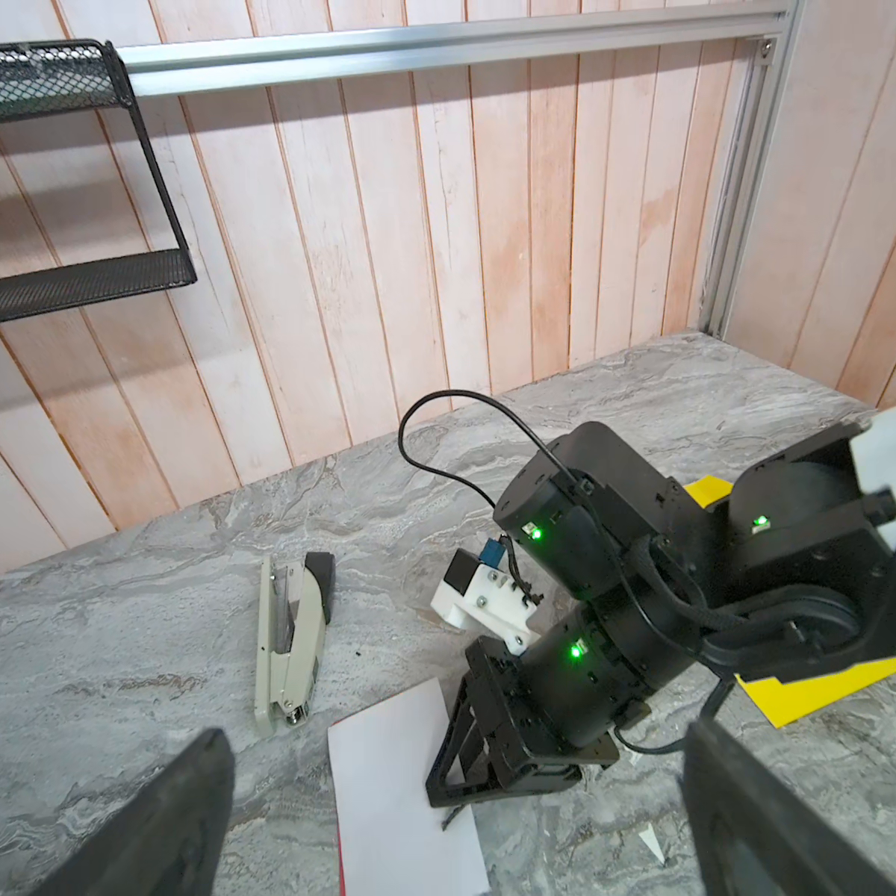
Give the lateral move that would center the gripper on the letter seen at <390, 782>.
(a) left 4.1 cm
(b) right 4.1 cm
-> a
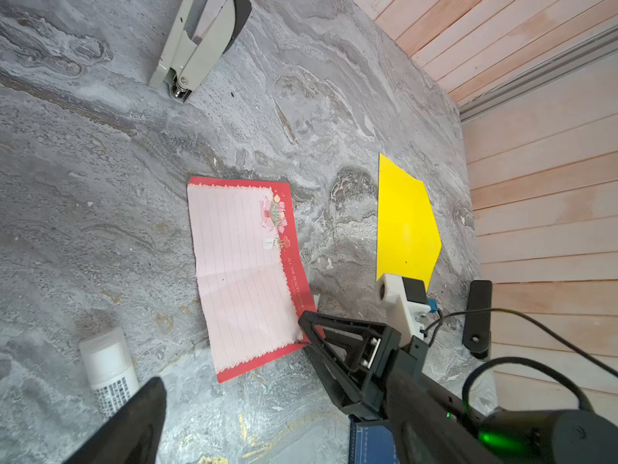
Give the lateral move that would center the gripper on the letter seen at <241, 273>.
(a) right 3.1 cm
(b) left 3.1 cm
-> b
